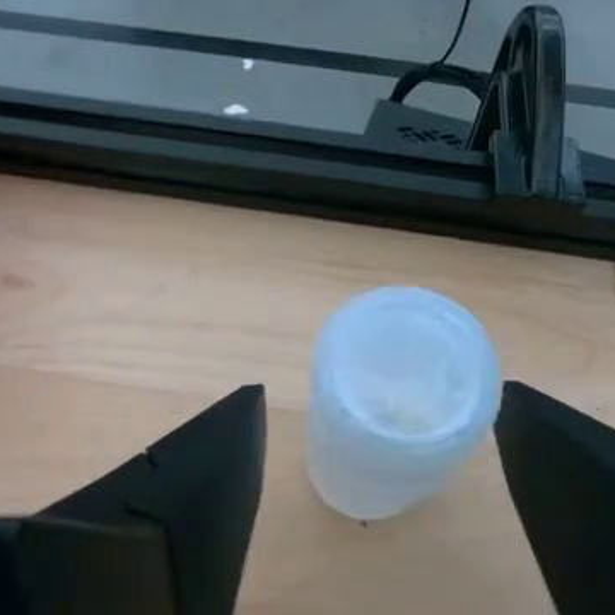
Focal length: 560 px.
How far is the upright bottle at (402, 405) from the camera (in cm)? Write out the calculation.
True span ~ 3.1 cm
Edges: (310, 398), (498, 413)
Span in the image = sqrt((498 - 310)**2 + (413 - 398)**2) = 189 px
Depth = focal length * true span / span in the image = 560 * 3.1 / 189 = 9.2 cm
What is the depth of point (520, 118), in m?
0.162
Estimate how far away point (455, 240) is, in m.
0.172
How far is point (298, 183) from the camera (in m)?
0.160
